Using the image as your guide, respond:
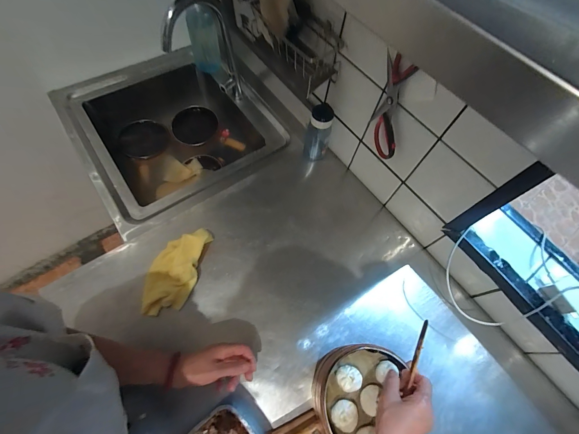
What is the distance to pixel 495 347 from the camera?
2.002 feet

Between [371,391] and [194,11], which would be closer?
[371,391]

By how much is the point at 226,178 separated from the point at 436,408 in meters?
0.73

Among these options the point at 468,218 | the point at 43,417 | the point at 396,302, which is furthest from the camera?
the point at 396,302

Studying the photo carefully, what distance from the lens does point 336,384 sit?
48.7 cm

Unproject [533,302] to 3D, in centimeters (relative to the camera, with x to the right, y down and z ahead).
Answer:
(47.8, 16.7, 53.8)

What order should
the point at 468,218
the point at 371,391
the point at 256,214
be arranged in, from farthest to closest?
the point at 256,214, the point at 468,218, the point at 371,391

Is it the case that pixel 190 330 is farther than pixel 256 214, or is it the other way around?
pixel 256 214

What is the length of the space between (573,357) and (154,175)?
1.13 metres

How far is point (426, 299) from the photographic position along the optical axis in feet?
2.15

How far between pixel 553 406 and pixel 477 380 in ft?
0.52

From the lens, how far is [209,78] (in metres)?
1.00

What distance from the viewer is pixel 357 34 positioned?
1.815 ft

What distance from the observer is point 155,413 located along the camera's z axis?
52.9 cm

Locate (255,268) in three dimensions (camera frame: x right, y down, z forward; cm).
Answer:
(-8.2, 12.6, 66.7)

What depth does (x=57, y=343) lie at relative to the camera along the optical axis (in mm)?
313

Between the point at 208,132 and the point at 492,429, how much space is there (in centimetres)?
116.6

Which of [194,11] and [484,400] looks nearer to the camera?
[484,400]

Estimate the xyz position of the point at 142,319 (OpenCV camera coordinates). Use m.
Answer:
(-0.311, 0.217, 0.581)

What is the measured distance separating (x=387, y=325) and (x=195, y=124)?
0.94 metres

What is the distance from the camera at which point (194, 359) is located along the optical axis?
45.0cm

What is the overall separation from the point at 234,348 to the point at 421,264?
490 millimetres

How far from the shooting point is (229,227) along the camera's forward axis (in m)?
0.71
